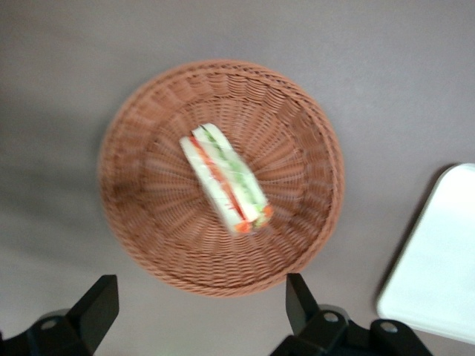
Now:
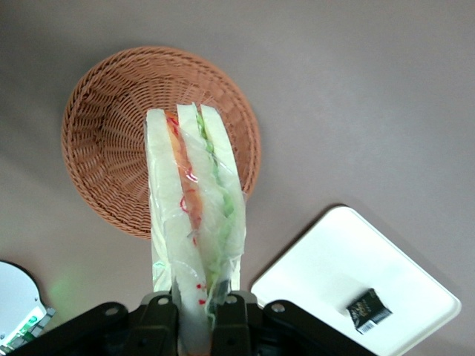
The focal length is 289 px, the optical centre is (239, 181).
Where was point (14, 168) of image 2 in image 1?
[70, 269]
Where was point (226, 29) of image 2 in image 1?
[239, 18]
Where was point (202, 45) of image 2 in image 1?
[218, 49]
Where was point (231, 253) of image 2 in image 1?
moved
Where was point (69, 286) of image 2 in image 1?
out of view
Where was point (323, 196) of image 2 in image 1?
[425, 164]
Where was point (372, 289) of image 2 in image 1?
out of view
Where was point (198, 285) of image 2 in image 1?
moved
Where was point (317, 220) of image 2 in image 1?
[427, 195]
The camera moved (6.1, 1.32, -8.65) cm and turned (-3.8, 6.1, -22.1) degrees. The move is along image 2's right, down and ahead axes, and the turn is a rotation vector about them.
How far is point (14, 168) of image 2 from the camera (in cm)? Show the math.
Same point in image 1: (70, 269)
Lens distortion: small
Corrected for the turn = (70, 269) rotated by (3.8, -6.1, 22.1) degrees = (9, 175)
Parallax in y = 175 - 168 = 7 px, too small to triangulate
Estimated depth ~ 48.5 cm
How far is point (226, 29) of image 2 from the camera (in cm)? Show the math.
Same point in image 1: (239, 18)
Lens distortion: small
Corrected for the turn = (239, 18) rotated by (3.8, -6.1, 22.1) degrees = (276, 0)
Parallax in x = 276 - 226 = 50 px
Pixels from centre = 276 - 239 = 37 px
Depth = (focal length * move right - pixels from centre * move ahead) / parallax = (289 * 6.1 - 37 * (-8.65)) / 50 = (1762.9 - (-320.05)) / 50 = 2082.95 / 50 = 41.7 cm
